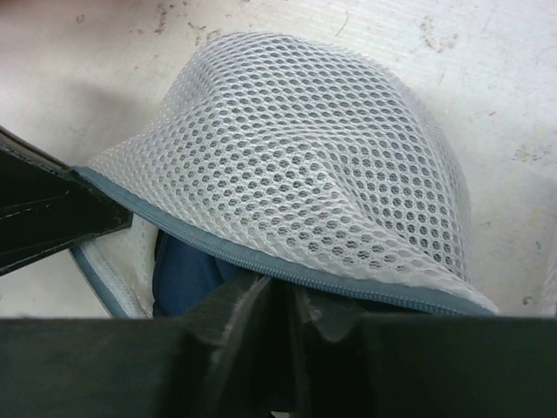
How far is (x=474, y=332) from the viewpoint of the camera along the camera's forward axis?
32 mm

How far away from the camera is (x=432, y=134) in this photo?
150mm

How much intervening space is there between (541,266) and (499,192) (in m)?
0.046

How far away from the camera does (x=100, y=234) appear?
0.200m

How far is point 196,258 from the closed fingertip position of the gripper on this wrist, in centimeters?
3.7

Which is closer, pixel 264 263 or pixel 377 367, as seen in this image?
pixel 377 367

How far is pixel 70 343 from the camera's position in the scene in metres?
0.032

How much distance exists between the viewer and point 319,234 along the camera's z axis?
0.368 ft

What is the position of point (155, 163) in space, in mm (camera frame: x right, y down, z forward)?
(-46, -17, 141)

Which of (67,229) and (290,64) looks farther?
(67,229)

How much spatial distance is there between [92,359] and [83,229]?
0.595 ft

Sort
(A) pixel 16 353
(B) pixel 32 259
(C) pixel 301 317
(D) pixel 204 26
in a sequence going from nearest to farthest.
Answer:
(A) pixel 16 353 → (C) pixel 301 317 → (B) pixel 32 259 → (D) pixel 204 26

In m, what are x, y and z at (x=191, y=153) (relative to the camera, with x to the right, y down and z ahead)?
(-0.031, -0.020, 0.135)

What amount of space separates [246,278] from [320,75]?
0.094 meters

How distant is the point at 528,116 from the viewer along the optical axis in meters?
0.211

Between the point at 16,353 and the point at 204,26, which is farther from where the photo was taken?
the point at 204,26

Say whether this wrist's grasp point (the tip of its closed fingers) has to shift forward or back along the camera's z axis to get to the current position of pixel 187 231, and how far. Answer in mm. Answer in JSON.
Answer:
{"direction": "back", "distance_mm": 26}

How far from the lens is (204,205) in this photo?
0.407ft

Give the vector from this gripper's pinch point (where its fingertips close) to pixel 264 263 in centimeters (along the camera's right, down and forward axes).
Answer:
(-0.5, -0.2, -4.1)

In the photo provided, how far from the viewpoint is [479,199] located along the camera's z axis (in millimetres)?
211

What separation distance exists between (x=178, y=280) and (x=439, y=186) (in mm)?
116

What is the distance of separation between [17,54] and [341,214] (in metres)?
0.282

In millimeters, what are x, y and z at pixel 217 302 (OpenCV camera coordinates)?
(-14, 22, 88)

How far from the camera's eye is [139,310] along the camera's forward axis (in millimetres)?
194

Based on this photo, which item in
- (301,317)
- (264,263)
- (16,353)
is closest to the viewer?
(16,353)

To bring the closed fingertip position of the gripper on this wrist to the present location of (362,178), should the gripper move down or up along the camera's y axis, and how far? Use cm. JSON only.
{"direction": "up", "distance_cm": 2.9}

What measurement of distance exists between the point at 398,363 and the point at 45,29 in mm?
328
